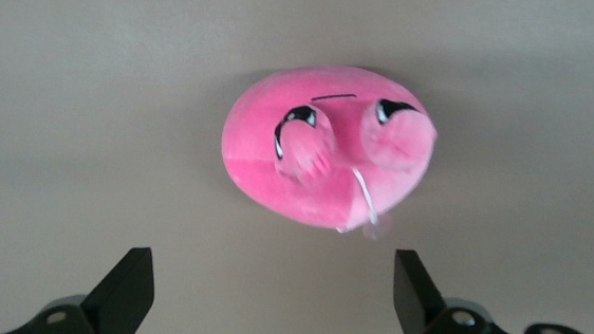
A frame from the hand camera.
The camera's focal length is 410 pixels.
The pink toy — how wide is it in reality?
My estimate is 174 millimeters.
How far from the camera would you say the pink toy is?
Approximately 268 millimeters.
